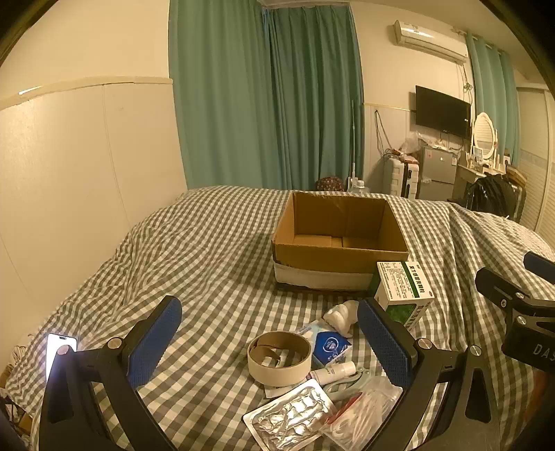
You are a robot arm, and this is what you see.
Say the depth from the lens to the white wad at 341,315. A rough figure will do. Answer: 28 centimetres
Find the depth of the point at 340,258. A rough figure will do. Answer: 30 centimetres
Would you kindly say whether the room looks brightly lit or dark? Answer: Brightly lit
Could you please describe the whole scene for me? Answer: A bedroom is seen from above a bed, with dark gripper parts reaching in from the edges. A brown box, a roll of tape and several small packaged items lie on the bedcover. Behind the bed are green curtains, a wall-mounted air conditioner and a dark screen.
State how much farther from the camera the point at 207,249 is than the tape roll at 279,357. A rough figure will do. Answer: 24 centimetres
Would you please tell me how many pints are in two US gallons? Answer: 16 pints
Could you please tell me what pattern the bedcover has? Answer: Dark and white stripes
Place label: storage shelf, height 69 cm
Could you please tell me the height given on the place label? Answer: 69 cm
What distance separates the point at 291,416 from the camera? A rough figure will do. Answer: 16 centimetres
